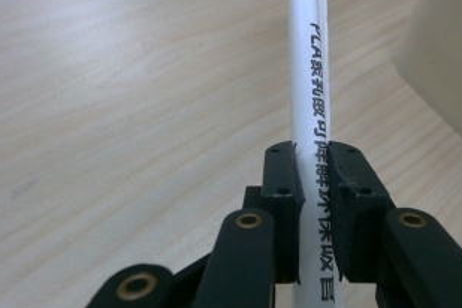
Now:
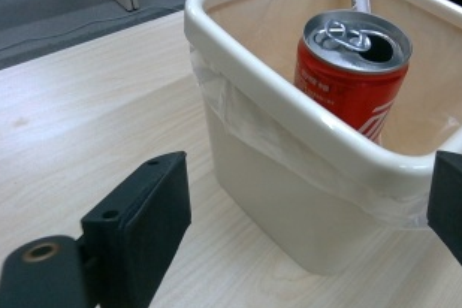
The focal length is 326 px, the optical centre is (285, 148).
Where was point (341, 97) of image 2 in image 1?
out of view
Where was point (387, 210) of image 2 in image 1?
out of view
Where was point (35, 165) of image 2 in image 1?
[166, 25]
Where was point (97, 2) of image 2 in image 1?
out of view
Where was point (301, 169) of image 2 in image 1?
out of view
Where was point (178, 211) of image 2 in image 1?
on the gripper
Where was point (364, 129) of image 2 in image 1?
out of view
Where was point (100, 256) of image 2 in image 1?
on the gripper
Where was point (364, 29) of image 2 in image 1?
out of view
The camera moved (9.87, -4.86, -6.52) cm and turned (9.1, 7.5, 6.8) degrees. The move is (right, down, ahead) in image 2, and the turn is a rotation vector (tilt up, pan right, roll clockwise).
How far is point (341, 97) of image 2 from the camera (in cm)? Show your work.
Same point in image 1: out of view, so can't triangulate
Estimated depth ≈ 15.7 cm
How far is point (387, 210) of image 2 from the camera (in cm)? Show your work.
Same point in image 1: out of view, so can't triangulate
Estimated depth ≈ 14.0 cm
